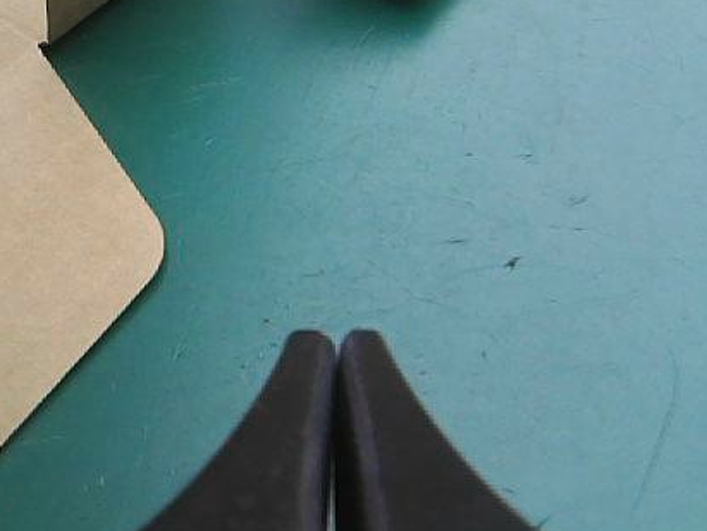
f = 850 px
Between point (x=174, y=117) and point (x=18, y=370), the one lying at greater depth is point (x=174, y=117).
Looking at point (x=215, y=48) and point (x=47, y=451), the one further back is point (x=215, y=48).
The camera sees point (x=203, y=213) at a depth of 28.3 cm.
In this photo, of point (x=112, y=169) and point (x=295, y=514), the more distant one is point (x=112, y=169).
